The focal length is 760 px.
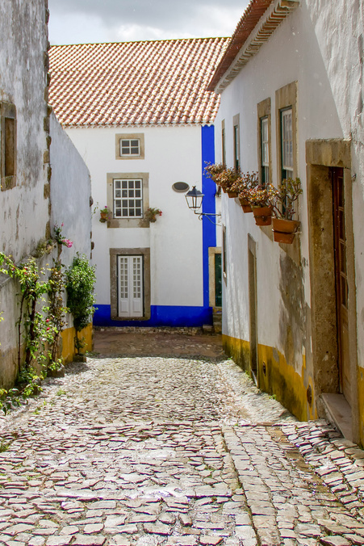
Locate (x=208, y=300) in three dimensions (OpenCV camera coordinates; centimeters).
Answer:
(83, 88, 2378)

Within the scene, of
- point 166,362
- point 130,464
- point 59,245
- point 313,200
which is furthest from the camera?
point 166,362

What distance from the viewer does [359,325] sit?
5.79m

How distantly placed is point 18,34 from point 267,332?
5.34m

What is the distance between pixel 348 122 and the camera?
6.07m

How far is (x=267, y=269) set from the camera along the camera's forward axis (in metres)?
10.6

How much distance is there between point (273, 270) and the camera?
10.1 metres

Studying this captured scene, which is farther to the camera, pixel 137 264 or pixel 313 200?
pixel 137 264

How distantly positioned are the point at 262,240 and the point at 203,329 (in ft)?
41.2

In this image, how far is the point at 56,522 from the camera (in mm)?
4323

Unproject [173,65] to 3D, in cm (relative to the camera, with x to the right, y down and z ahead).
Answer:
(-31, -688, 2548)

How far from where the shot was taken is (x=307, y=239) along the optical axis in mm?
7584

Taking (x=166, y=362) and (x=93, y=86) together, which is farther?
(x=93, y=86)

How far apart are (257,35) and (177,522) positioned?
23.5 feet

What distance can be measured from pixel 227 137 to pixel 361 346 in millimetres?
9960

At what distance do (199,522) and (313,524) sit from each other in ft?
2.17

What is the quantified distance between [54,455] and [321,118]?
380cm

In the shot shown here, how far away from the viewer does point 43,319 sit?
1076 cm

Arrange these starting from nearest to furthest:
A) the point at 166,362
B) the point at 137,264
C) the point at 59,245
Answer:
the point at 59,245 → the point at 166,362 → the point at 137,264

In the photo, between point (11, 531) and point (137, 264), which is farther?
point (137, 264)

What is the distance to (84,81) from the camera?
2518 centimetres

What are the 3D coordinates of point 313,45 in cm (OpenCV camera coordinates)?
(123, -213, 728)

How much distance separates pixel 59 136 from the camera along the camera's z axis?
1329 centimetres
